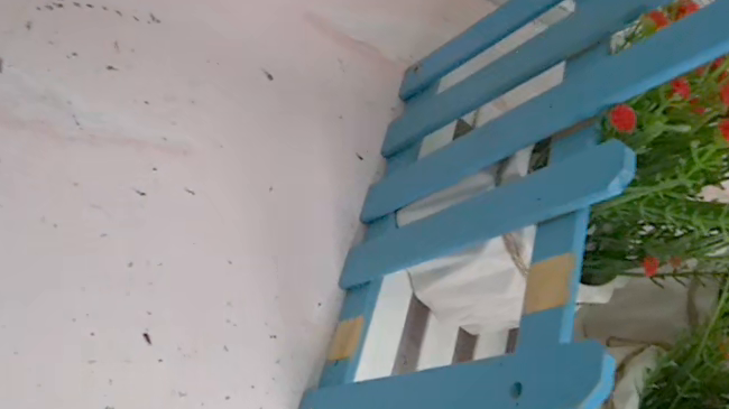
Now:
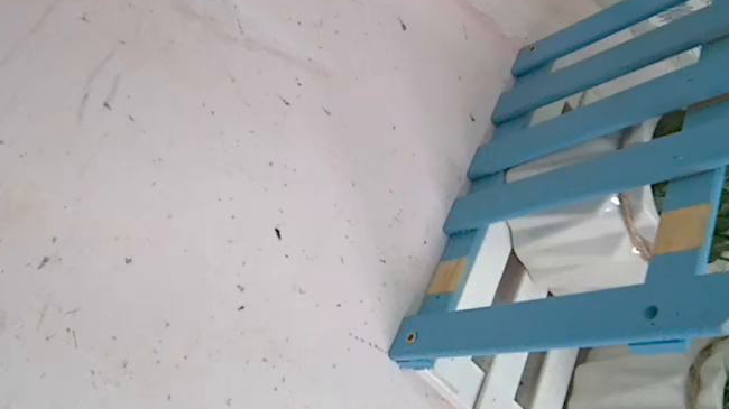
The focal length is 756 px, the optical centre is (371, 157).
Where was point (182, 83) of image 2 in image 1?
[14, 202]
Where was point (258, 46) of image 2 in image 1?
[100, 139]
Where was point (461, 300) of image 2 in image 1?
[358, 368]
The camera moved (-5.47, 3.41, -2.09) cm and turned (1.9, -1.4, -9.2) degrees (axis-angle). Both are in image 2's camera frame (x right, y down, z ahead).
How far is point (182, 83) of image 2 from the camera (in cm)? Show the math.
Same point in image 1: (14, 202)
Lens distortion: small
Without the rotation = (14, 202) rotated by (-1.9, 1.4, 9.2) degrees = (31, 171)
Disparity in x = 31 − 182 = -151 px
Pixels from centre = 31 − 371 = -340 px
Depth = (focal length × move right − pixels from centre × move ahead) / disparity = (756 × (-5.47) − (-340) × (-2.09)) / (-151) = (-4135.32 − 710.6) / (-151) = -4845.92 / (-151) = 32.1 cm
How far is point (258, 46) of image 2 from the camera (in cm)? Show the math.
Same point in image 1: (100, 139)
Lens distortion: small
Without the rotation = (100, 139) rotated by (-1.9, 1.4, 9.2) degrees = (125, 123)
Disparity in x = 125 − 258 = -133 px
Pixels from centre = 125 − 371 = -246 px
Depth = (focal length × move right − pixels from centre × move ahead) / disparity = (756 × (-5.47) − (-246) × (-2.09)) / (-133) = (-4135.32 − 514.14) / (-133) = -4649.46 / (-133) = 35.0 cm
